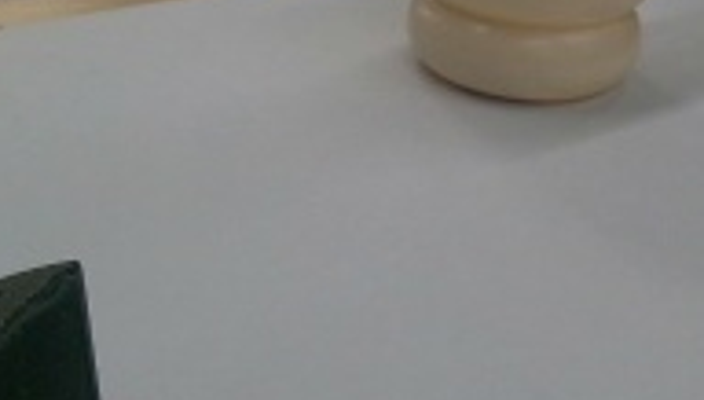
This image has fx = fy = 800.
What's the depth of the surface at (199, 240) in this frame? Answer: The camera is 24.6 centimeters from the surface at (199, 240).
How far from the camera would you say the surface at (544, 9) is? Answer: It's about 31.2 centimeters away.
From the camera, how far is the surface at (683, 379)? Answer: 19.8 centimeters or so.
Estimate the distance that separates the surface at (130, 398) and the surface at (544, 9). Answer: ~21.4 centimeters
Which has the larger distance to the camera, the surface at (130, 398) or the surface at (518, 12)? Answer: My answer is the surface at (518, 12).
